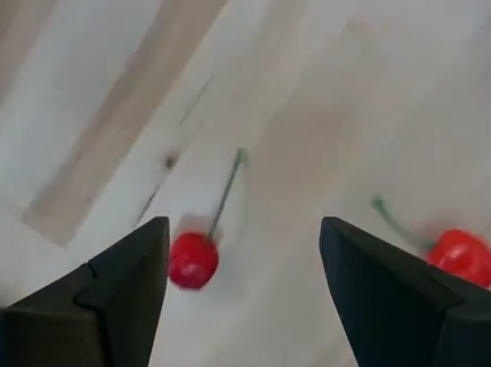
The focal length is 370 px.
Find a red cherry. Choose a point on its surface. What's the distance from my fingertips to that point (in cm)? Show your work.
Where the fingertips would meet: pixel (253, 236), depth ~ 11.0 cm
Red cherry: pixel (194, 252), depth ~ 15.5 cm
Ahead = object depth - fingertip depth = 15.5 - 11.0 = 4.5 cm
Right of the fingertips ~ -2.0 cm
Down from the fingertips ~ 1.5 cm
Distance = sqrt(ahead**2 + right**2 + down**2) = sqrt(4.5**2 + (-2.0)**2 + 1.5**2) = 5.1 cm
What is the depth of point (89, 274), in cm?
6.9
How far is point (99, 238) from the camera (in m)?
0.170
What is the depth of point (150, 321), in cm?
8.6
